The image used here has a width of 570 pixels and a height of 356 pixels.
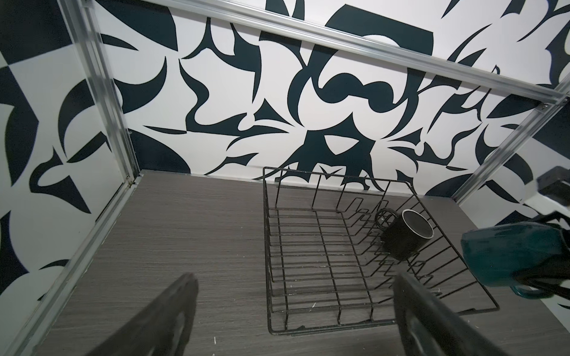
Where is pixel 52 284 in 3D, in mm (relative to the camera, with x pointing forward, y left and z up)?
(371, 402, -172)

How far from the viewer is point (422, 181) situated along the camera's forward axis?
0.788m

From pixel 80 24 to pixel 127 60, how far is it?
0.245 ft

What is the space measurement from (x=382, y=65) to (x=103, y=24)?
59.8cm

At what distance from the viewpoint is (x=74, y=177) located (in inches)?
15.69

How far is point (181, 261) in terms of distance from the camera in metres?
0.422

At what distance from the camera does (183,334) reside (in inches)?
3.48

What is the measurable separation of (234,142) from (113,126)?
0.880 feet

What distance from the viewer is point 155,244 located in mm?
433

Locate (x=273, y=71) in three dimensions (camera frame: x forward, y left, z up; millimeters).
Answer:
(470, 26, 236)

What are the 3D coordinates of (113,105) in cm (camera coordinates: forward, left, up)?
(44.6, 37.1, 14.8)

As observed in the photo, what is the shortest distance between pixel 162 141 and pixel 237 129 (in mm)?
195

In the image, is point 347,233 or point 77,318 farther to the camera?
point 347,233

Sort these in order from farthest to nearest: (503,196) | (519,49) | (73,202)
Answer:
(503,196) > (519,49) > (73,202)

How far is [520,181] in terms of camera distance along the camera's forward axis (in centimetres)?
68.1

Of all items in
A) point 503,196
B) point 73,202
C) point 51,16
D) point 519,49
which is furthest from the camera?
point 503,196

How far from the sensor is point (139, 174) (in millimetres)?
558

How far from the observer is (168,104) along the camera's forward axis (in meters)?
0.480

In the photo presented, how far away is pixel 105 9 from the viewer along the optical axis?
1.200 ft

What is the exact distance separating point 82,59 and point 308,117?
1.564ft

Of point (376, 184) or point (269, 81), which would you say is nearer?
point (269, 81)

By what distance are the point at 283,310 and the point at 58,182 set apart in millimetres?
457

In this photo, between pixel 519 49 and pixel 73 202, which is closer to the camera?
pixel 73 202
